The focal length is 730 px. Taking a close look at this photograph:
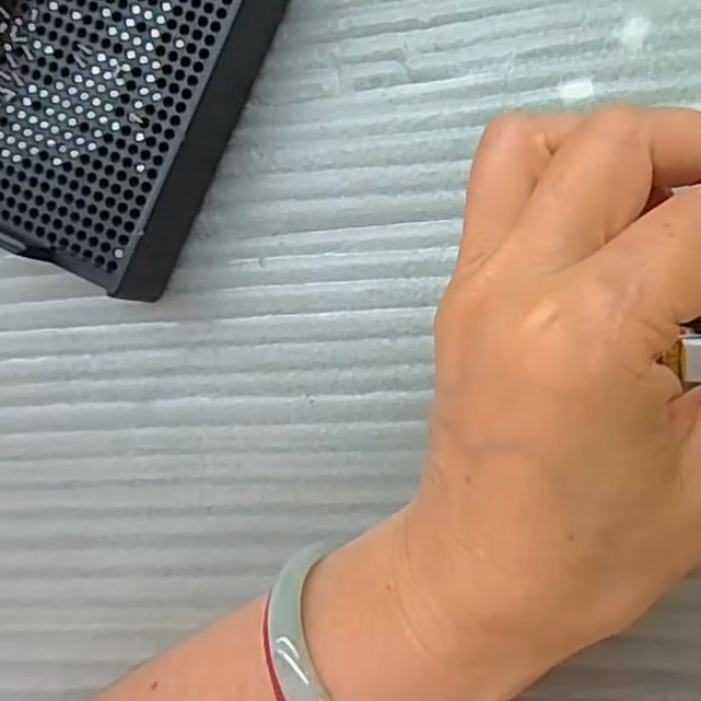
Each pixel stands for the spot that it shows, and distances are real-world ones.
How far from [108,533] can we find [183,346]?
7.1 cm

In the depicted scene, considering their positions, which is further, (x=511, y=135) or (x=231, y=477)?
(x=231, y=477)

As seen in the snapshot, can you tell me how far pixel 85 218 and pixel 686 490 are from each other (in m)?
0.197

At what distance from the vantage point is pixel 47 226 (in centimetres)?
24.4

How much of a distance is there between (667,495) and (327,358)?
0.130 m

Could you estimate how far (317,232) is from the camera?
24.2 centimetres

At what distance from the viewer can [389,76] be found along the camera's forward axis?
23.4 cm

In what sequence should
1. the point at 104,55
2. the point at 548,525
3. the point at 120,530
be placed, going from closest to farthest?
the point at 548,525 < the point at 104,55 < the point at 120,530

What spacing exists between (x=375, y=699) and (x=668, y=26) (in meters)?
0.204

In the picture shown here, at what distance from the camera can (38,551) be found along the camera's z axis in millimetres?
270

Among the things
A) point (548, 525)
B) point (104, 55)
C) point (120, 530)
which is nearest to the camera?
point (548, 525)

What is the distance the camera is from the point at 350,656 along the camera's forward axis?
0.168m

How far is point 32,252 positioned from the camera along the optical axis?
0.790 feet

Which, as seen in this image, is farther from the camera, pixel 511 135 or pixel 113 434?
pixel 113 434

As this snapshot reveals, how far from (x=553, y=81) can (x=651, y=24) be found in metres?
0.034

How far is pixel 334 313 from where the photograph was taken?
0.241 metres

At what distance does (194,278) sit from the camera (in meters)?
0.252

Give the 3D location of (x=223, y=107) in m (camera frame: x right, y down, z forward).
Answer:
(-0.042, -0.082, 0.243)

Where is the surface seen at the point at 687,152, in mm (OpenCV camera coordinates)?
(68, -40, 140)

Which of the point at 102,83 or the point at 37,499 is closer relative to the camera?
the point at 102,83

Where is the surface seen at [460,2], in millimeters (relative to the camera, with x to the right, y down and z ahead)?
(36, -112, 225)

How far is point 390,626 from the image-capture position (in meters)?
0.165

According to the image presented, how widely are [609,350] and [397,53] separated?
151 mm
